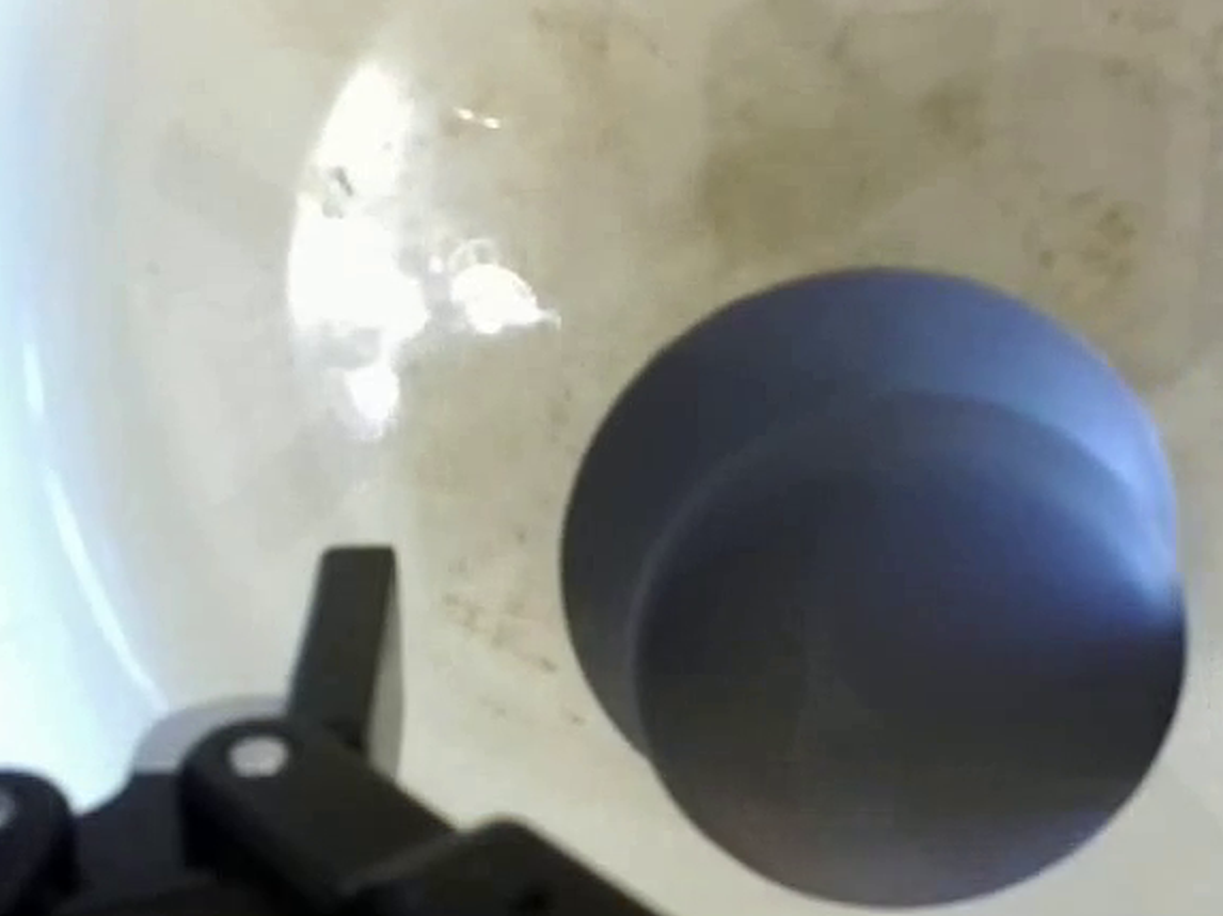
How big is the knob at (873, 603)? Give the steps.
Physical span ≈ 6.4 cm
Endpoints: (840, 274), (904, 907)
Span in the image = sqrt((904 - 840)^2 + (907 - 274)^2) = 636 px
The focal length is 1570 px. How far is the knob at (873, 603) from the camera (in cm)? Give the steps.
Depth = focal length * physical span / span in the image = 1570 * 6.4 / 636 = 15.8 cm
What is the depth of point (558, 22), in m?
0.249
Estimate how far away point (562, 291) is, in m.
0.265
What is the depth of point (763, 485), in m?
0.147
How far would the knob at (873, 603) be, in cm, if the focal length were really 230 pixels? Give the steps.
Depth = focal length * physical span / span in the image = 230 * 6.4 / 636 = 2.3 cm
